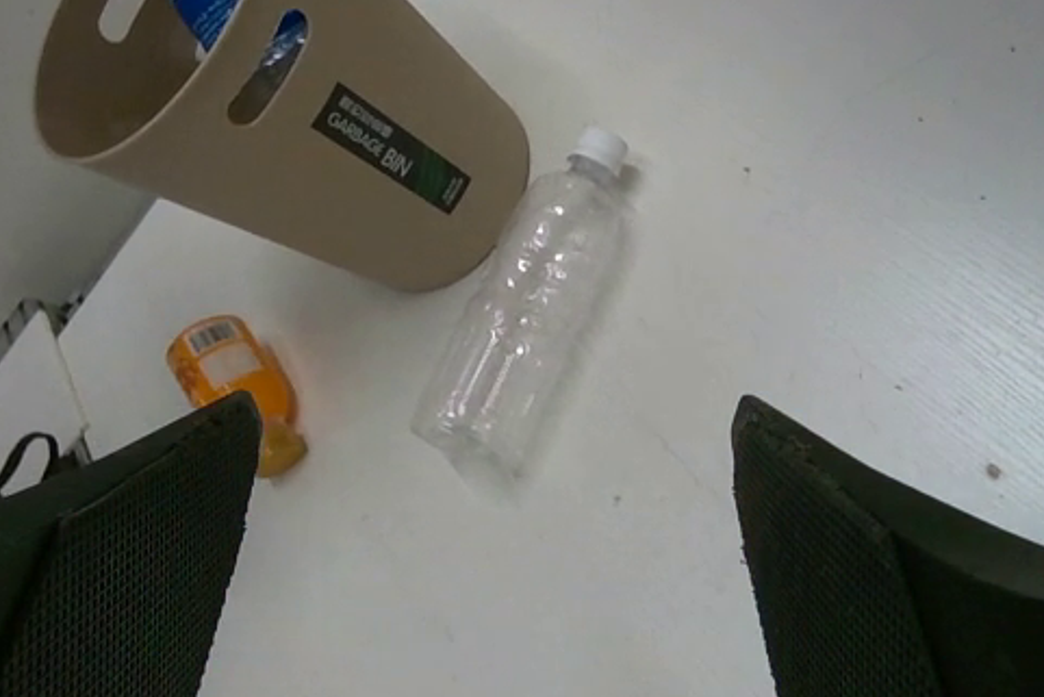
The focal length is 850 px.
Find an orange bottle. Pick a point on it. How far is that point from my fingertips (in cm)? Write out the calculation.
Where the fingertips would meet: pixel (494, 412), depth ≈ 14.9 cm
Orange bottle: pixel (218, 359), depth ≈ 61.5 cm
Forward = object depth − fingertip depth = 61.5 − 14.9 = 46.6 cm
Right of the fingertips ≈ -22.0 cm
Down from the fingertips ≈ 1.4 cm
Total distance = √(forward² + right² + down²) = √(46.6² + (-22.0)² + 1.4²) = 51.6 cm
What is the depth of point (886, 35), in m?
0.47
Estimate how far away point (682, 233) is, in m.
0.50
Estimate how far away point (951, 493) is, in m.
0.38
